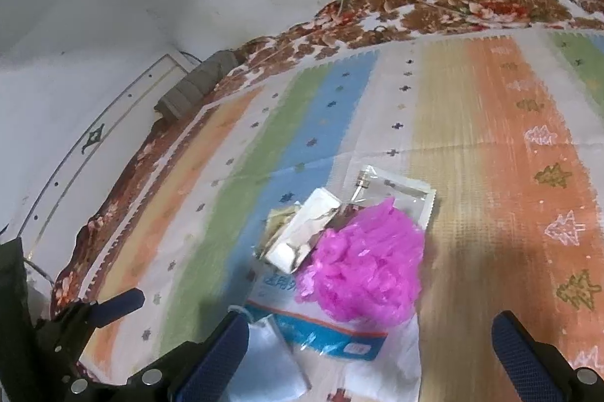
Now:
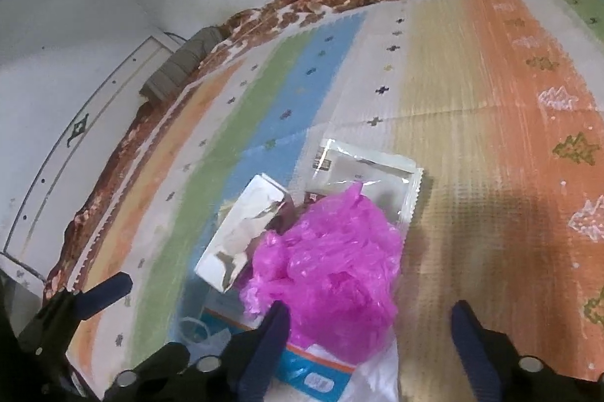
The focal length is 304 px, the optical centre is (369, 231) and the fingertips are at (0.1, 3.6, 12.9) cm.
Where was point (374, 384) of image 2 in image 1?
[401, 347]
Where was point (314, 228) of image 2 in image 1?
[362, 227]
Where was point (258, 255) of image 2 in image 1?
[322, 244]
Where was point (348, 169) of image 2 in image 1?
[382, 188]
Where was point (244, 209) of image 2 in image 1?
[308, 212]
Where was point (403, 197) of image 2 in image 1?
[420, 211]
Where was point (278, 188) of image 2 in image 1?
[334, 199]
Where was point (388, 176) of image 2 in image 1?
[406, 196]
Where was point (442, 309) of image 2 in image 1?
[450, 293]
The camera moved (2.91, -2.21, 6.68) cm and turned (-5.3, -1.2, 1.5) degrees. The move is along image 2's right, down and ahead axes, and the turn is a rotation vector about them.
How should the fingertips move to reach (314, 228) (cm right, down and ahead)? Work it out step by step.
Match in image 1: (362, 227)
Lens distortion: small
With the camera's turn undone = (362, 227) rotated by (5.3, 1.2, -1.5) degrees = (368, 199)
Shift in x = 368 − 314 = 54 px
Pixels from centre = 368 − 369 = -1 px
Depth = (focal length × move right − pixels from centre × move ahead) / shift = (304 × 2.91 − (-1) × 6.68) / 54 = (884.64 − (-6.68)) / 54 = 891.32 / 54 = 16.5 cm
Right of the camera = (x − centre x) × depth / focal length = (314 − 369) × 16.5 / 304 = -3.0 cm
Down from the camera = (y − centre y) × depth / focal length = (228 − 231) × 16.5 / 304 = -0.2 cm
From the fingertips = (right, down, depth) − fingertips = (-3.0, -0.2, 16.5) − (0.1, 3.6, 12.9) = (-3.1, -3.8, 3.6) cm
Between the fingers? no
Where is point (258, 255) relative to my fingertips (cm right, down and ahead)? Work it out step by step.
Match in image 1: (322, 244)
Lens distortion: small
With the camera's turn undone = (322, 244) rotated by (5.3, 1.2, -1.5) degrees = (328, 217)
Shift in x = 328 − 258 = 70 px
Pixels from centre = 328 − 369 = -41 px
Depth = (focal length × move right − pixels from centre × move ahead) / shift = (304 × 2.91 − (-41) × 6.68) / 70 = (884.64 − (-273.88)) / 70 = 1158.52 / 70 = 16.6 cm
Right of the camera ≈ -6.4 cm
Down from the camera ≈ 1.4 cm
From the fingertips = (right, down, depth) − fingertips = (-6.4, 1.4, 16.6) − (0.1, 3.6, 12.9) = (-6.5, -2.2, 3.7) cm
Between the fingers? no
